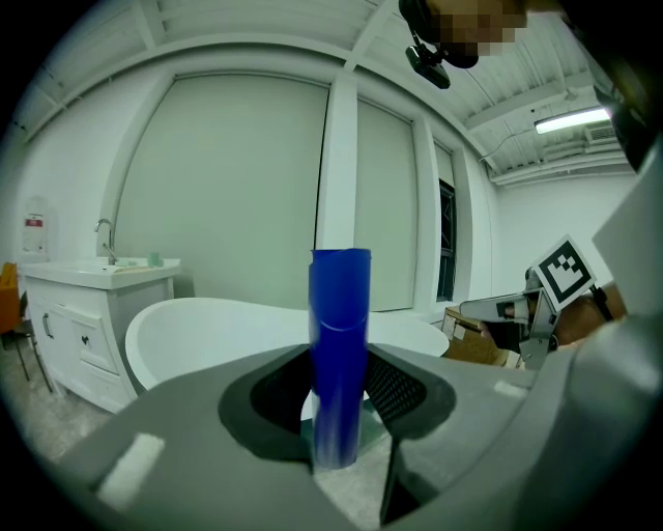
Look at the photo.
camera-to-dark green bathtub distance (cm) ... not visible
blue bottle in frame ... yes
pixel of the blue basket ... not in this picture
